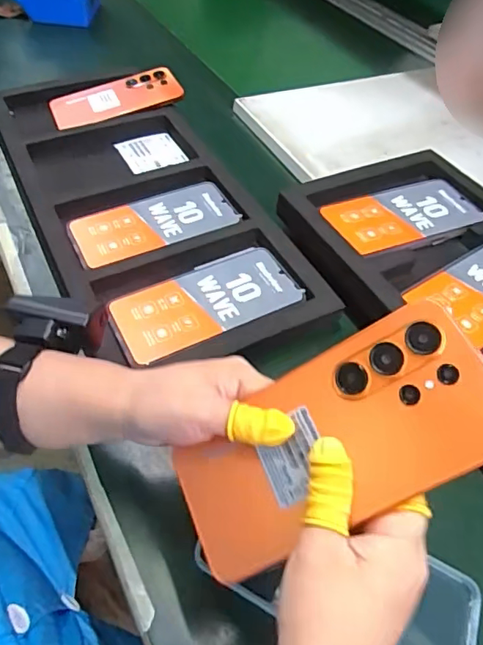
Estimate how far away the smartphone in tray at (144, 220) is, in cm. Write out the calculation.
Edges: (74, 247), (229, 201)
Real size ≈ 16.9 cm
Size in pixels = √((229 − 74)² + (247 − 201)²) = 162 px
Focal length ≈ 510 px
Distance from the camera = focal length × real size / size in pixels = 510 × 16.9 / 162 = 53.2 cm
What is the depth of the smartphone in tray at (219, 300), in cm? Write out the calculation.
Edges: (119, 338), (284, 269)
Real size ≈ 16.5 cm
Size in pixels = √((284 − 119)² + (338 − 269)²) = 179 px
Distance from the camera = focal length × real size / size in pixels = 510 × 16.5 / 179 = 47.0 cm
